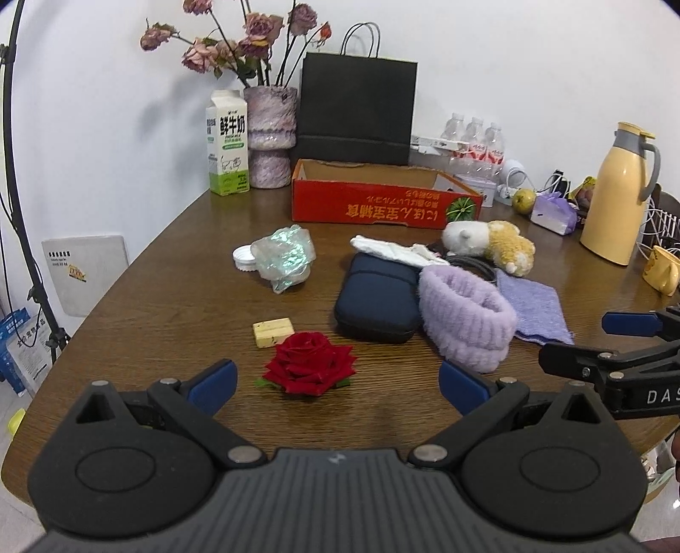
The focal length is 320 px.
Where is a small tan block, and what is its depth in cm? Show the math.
Pixel: (273, 332)
Endpoints: (253, 336), (294, 329)
Apparent size = √((294 − 253)² + (336 − 329)²) = 42 px
Physical size ≈ 3.3 cm
Depth = focal length × physical size / apparent size = 320 × 3.3 / 42 = 25.1 cm
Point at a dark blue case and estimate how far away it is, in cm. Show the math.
Pixel: (376, 296)
Endpoints: (340, 291), (420, 312)
Apparent size = √((420 − 340)² + (312 − 291)²) = 83 px
Physical size ≈ 7.2 cm
Depth = focal length × physical size / apparent size = 320 × 7.2 / 83 = 27.8 cm
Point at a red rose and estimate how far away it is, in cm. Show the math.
Pixel: (309, 363)
Endpoints: (275, 350), (343, 380)
Apparent size = √((343 − 275)² + (380 − 350)²) = 74 px
Physical size ≈ 4.9 cm
Depth = focal length × physical size / apparent size = 320 × 4.9 / 74 = 21.2 cm
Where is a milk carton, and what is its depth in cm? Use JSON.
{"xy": [228, 143], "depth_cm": 58.6}
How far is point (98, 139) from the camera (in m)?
0.657
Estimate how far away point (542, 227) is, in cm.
63.6
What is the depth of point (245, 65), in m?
0.546
